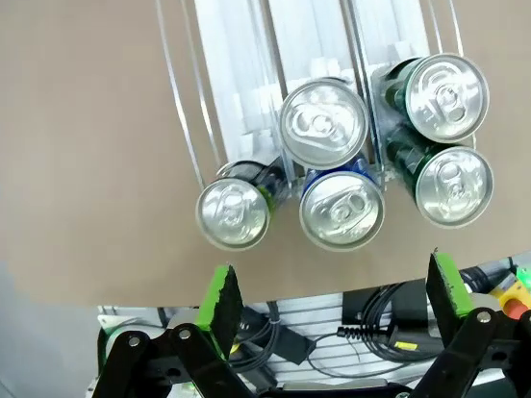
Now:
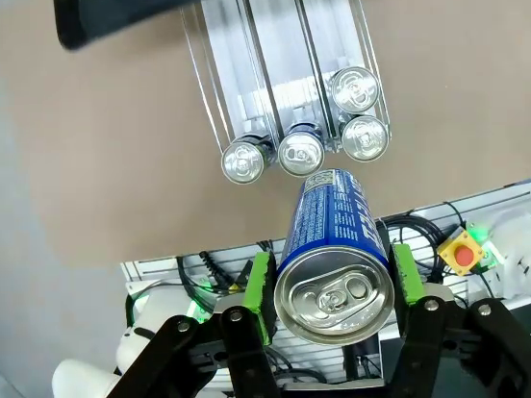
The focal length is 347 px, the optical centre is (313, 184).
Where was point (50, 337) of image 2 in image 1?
[31, 346]
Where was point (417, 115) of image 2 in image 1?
[496, 138]
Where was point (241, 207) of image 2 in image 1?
[235, 255]
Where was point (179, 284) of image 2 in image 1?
[158, 324]
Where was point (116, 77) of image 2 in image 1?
[69, 63]
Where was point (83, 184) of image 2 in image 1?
[33, 204]
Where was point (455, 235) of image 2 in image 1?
[506, 284]
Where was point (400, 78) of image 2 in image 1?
hidden
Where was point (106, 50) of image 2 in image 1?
[59, 27]
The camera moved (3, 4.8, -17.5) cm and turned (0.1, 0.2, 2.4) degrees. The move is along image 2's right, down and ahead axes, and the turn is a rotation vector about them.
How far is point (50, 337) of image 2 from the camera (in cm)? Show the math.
Same point in image 1: (31, 346)
Lens distortion: too large to triangulate
Depth ~ 137.5 cm
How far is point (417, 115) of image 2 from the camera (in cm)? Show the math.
Same point in image 1: (496, 138)
Lens distortion: too large to triangulate
Depth ~ 50.6 cm
